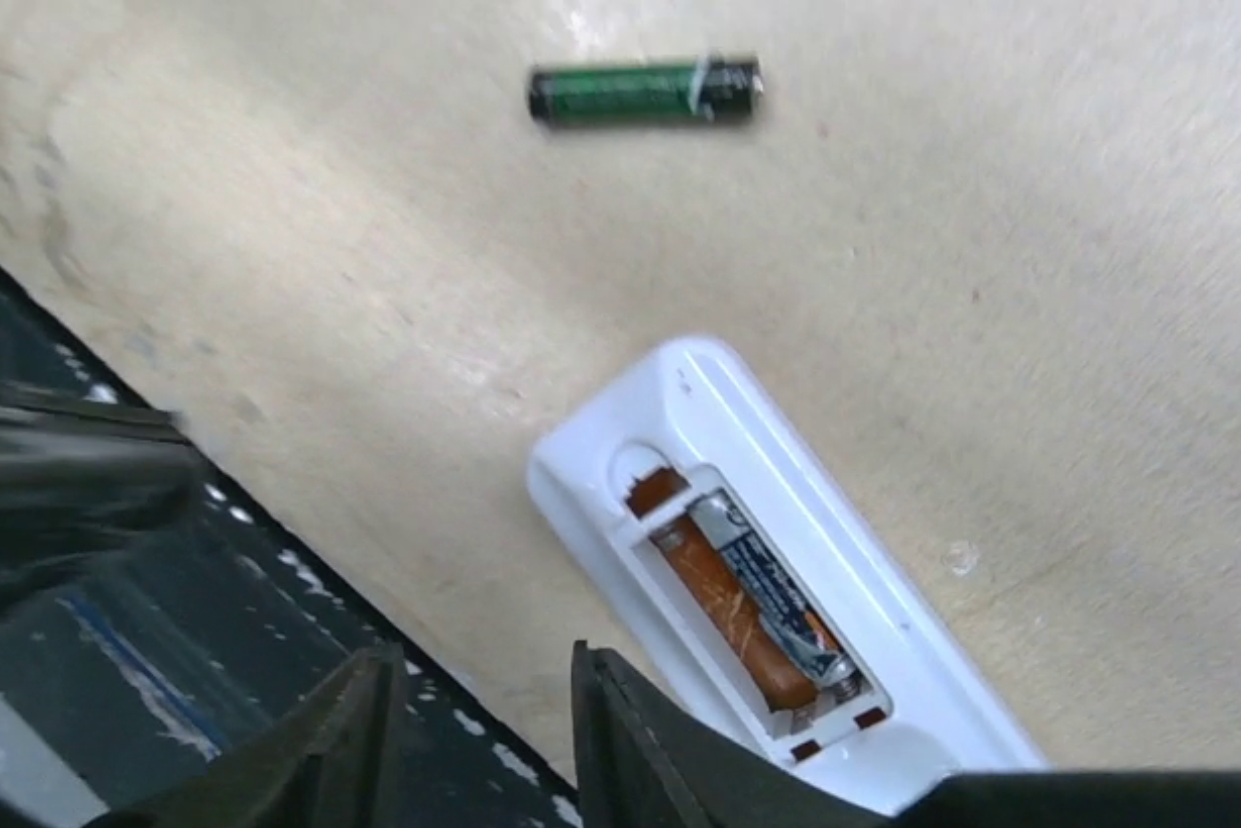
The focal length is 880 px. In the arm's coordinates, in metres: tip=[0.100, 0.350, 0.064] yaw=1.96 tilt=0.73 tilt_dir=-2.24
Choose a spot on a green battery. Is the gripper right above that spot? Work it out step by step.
Green battery: at (705, 89)
Spot straight below the gripper: (582, 573)
Offset right in the image ≈ 0.026 m
Offset up in the image ≈ 0.095 m
Image right, in the arm's axes = (cos(yaw), sin(yaw)) = (cos(1.96), sin(1.96)) = (-0.379, 0.925)
Image up, in the arm's axes = (-sin(yaw), cos(yaw)) = (-0.925, -0.379)
Move = offset right · image right + offset up · image up = 0.026 · (-0.379, 0.925) + 0.095 · (-0.925, -0.379) = (-0.098, -0.012) m
Target = tip + move = (0.100, 0.350) + (-0.098, -0.012) = (0.002, 0.338) m
Length of the move = √((-0.098)² + (-0.012)²) = 0.099 m
Lined up (within 0.02 m)? 0.099 ≥ 0.02, so no
